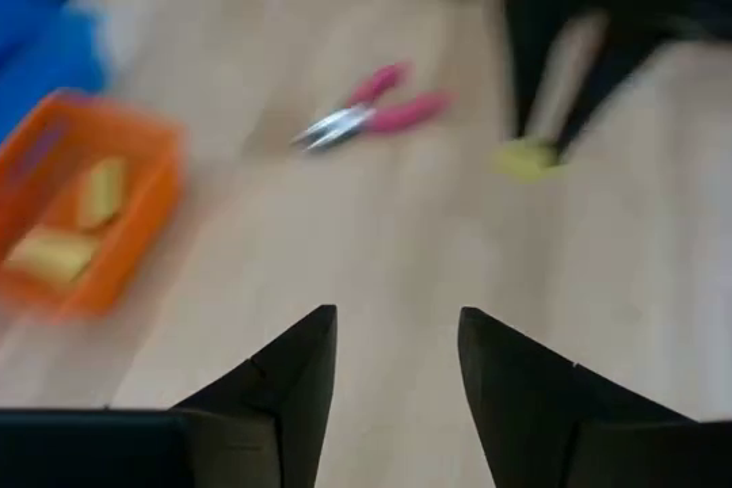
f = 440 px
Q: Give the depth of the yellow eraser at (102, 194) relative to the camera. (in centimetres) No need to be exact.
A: 35
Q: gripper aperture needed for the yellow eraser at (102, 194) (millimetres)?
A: 35
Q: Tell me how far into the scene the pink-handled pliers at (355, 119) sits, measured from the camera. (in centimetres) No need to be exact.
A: 39
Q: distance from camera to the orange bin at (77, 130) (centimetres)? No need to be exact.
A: 35
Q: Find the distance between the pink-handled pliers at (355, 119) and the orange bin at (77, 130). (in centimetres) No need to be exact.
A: 23
